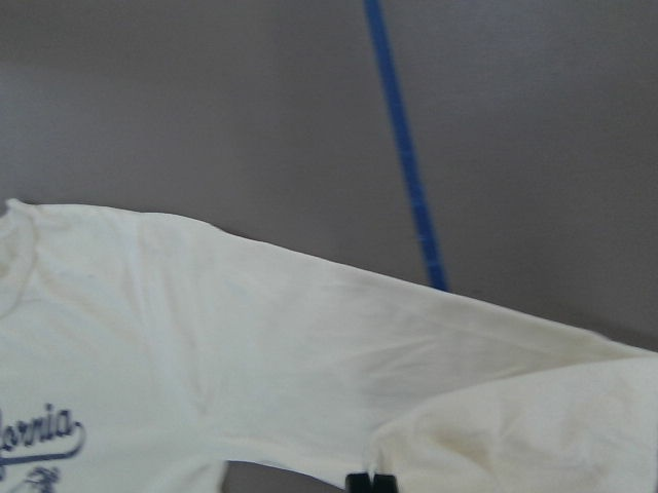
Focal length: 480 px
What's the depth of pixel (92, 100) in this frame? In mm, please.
371 mm
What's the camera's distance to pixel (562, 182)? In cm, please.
26.5 cm
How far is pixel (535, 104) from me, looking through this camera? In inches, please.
10.6 in
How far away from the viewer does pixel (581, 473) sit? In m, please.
0.254 m
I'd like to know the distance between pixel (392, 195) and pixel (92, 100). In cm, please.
25.1 cm
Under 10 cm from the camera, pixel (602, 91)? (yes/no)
No
